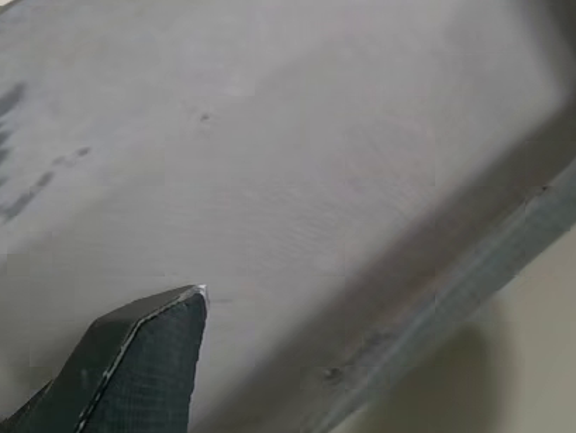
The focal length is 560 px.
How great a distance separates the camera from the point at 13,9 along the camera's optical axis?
15.3cm

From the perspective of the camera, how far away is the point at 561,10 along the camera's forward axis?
0.461ft

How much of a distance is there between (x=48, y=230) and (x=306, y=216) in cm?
5.5

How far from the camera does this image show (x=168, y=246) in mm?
120

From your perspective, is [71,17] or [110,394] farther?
[71,17]

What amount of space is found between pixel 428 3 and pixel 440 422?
10.5cm

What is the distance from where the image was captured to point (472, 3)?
0.475 ft

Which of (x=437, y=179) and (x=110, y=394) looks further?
(x=437, y=179)

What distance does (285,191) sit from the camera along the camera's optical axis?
0.125 metres

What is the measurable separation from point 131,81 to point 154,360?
3.31 inches

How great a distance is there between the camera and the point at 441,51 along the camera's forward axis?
0.139 metres

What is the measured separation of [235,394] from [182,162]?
0.174 ft

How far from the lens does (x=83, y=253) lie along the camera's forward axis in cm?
12.1

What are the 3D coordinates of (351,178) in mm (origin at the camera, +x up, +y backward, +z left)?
(8, -125, -14)

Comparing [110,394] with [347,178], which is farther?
[347,178]

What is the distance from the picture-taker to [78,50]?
14.6cm

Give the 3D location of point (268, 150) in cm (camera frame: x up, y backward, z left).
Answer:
(1.5, -12.9, 0.4)

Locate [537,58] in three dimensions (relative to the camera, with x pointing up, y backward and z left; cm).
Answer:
(4.0, -13.6, -6.2)

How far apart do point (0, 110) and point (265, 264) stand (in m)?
0.075

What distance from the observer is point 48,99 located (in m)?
0.140

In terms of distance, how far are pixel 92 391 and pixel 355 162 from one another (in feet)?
0.262
